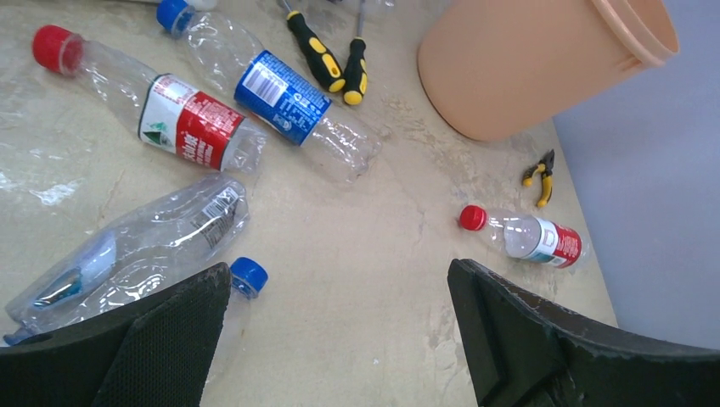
Measured from the fingertips, the red cap located at x=56, y=42 is 10.9 inches away.
Compared with the fingertips, the label located at x=273, y=91 sits off to the side by 2.9 inches left.
Ignoring sideways offset, the label located at x=273, y=91 is ahead of the fingertips along the tool axis by 8.4 inches.
